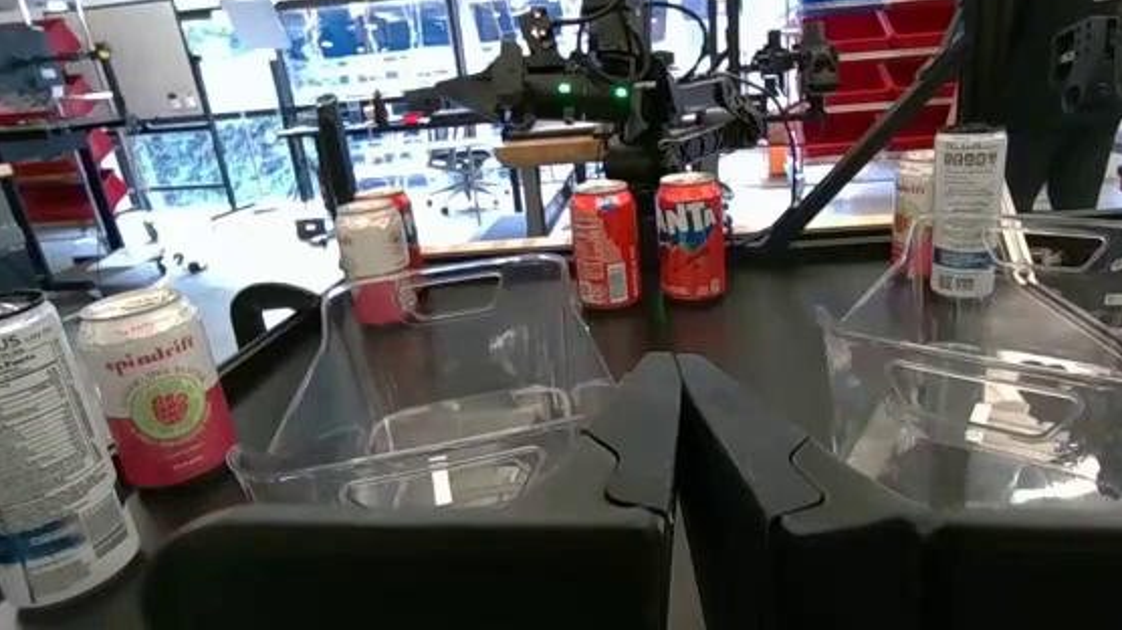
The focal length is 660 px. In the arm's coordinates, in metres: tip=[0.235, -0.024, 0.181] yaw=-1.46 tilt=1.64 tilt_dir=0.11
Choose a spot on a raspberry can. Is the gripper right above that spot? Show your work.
Raspberry can: pixel (146, 348)
Where the gripper would land: below the picture
Offset right in the picture ≈ -0.309 m
Offset up in the picture ≈ 0.268 m
Picture right, in the arm's axes = (cos(yaw), sin(yaw)) = (cos(-1.46), sin(-1.46)) = (0.111, -0.994)
Picture up, in the arm's axes = (-sin(yaw), cos(yaw)) = (0.994, 0.111)
Move = offset right × picture right + offset up × picture up = -0.309 × (0.111, -0.994) + 0.268 × (0.994, 0.111) = (0.232, 0.337) m
New position = tip + move = (0.235, -0.024) + (0.232, 0.337) = (0.467, 0.313) m
Distance to move = √(0.232² + 0.337²) = 0.409 m
Lined up (within 0.02 m)? 0.409 ≥ 0.02, so no
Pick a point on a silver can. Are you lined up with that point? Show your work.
Silver can: pixel (47, 515)
Where the gripper would land: below the picture
Offset right in the picture ≈ -0.310 m
Offset up in the picture ≈ 0.177 m
Picture right, in the arm's axes = (cos(yaw), sin(yaw)) = (cos(-1.46), sin(-1.46)) = (0.111, -0.994)
Picture up, in the arm's axes = (-sin(yaw), cos(yaw)) = (0.994, 0.111)
Move = offset right × picture right + offset up × picture up = -0.310 × (0.111, -0.994) + 0.177 × (0.994, 0.111) = (0.142, 0.328) m
New position = tip + move = (0.235, -0.024) + (0.142, 0.328) = (0.377, 0.304) m
Distance to move = √(0.142² + 0.328²) = 0.357 m
Lined up (within 0.02 m)? 0.357 ≥ 0.02, so no
